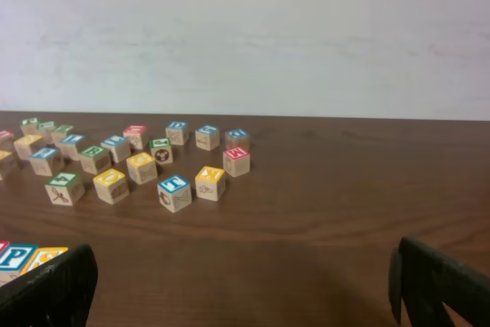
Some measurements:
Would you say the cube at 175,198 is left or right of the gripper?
left
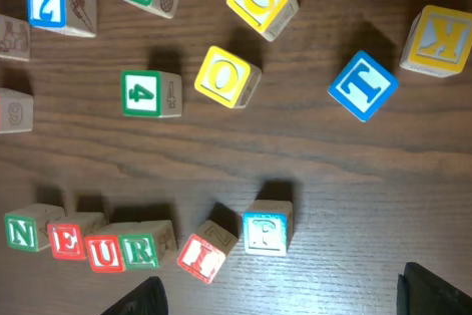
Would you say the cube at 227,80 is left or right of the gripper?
left
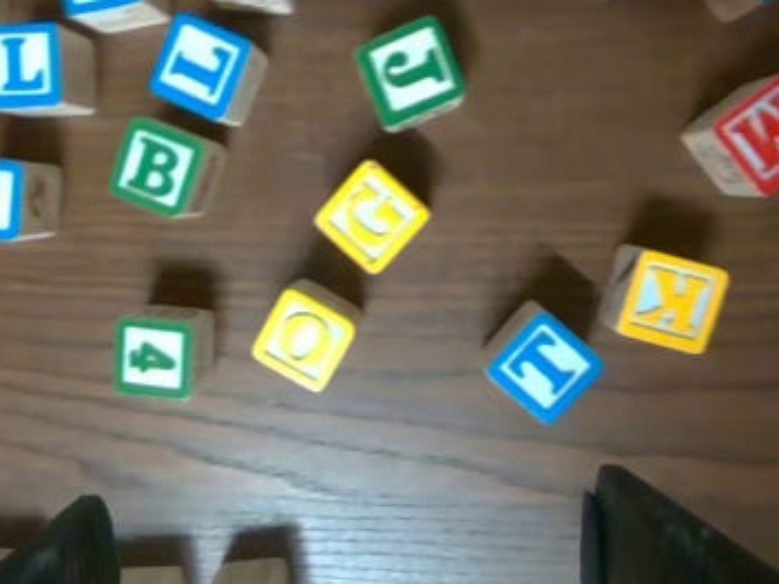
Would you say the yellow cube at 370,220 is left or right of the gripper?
right
